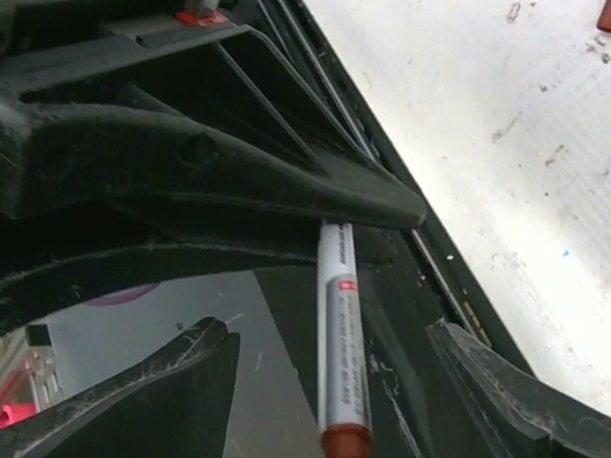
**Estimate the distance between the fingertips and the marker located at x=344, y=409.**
That's about 3.5 cm.

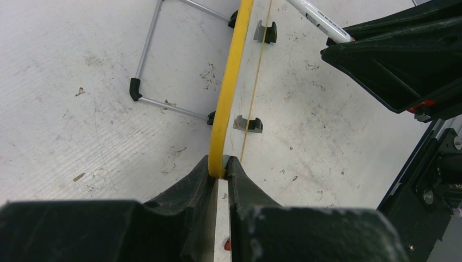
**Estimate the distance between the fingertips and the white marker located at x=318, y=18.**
That's about 13.4 cm.

